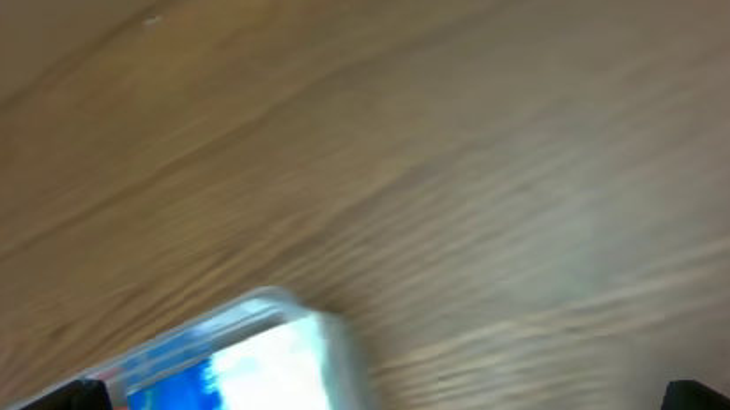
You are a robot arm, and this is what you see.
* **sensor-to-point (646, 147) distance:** 348 millimeters
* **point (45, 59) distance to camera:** 562 millimeters
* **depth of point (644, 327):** 329 millimeters
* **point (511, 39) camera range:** 395 millimeters
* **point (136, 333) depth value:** 472 millimeters
